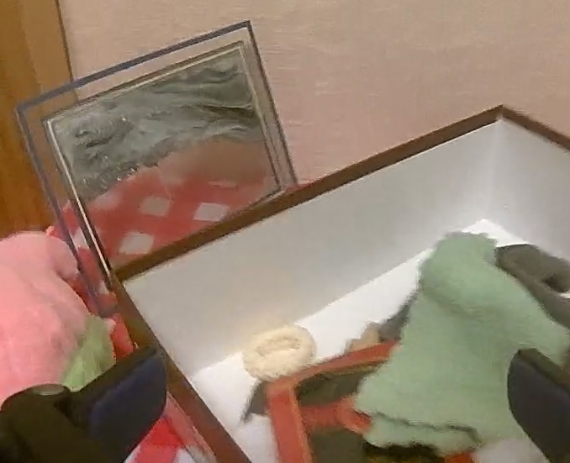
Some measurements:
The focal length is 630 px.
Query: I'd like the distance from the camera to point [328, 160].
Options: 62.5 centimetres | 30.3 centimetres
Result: 62.5 centimetres
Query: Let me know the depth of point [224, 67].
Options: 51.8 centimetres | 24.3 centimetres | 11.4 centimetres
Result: 51.8 centimetres
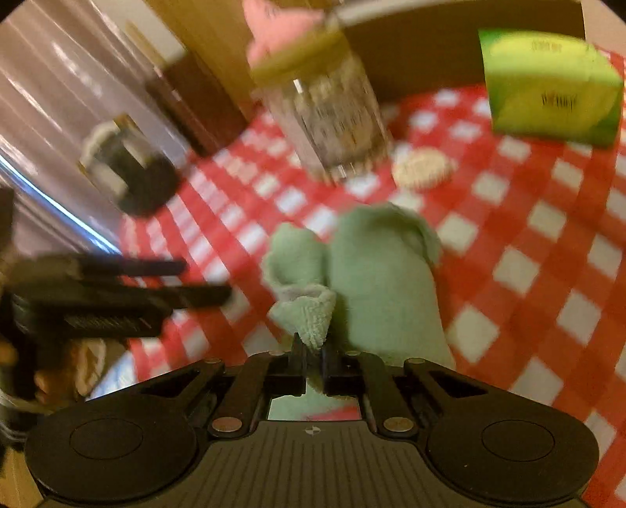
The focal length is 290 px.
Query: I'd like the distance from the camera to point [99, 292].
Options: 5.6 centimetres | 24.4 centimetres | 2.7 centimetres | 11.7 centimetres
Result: 11.7 centimetres
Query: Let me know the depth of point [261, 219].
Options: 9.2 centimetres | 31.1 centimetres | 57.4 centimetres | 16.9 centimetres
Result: 31.1 centimetres
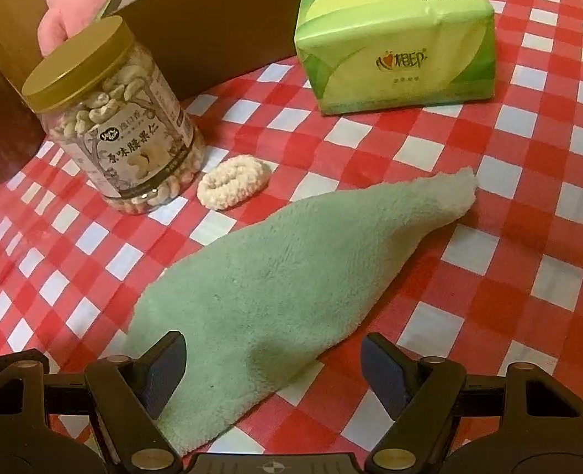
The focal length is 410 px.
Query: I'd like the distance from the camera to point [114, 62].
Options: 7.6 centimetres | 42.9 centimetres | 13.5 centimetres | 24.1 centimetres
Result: 24.1 centimetres
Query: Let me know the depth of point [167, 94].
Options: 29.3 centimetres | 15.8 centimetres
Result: 29.3 centimetres
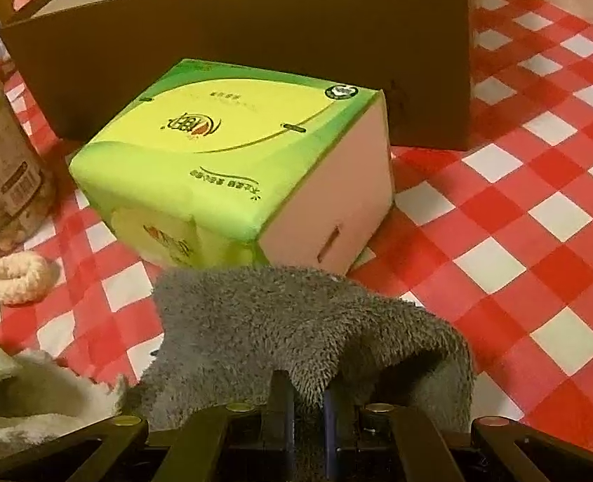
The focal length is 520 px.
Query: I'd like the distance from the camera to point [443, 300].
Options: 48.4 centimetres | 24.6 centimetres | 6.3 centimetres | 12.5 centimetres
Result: 24.6 centimetres
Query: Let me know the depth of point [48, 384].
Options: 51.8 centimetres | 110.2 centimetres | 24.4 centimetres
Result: 24.4 centimetres
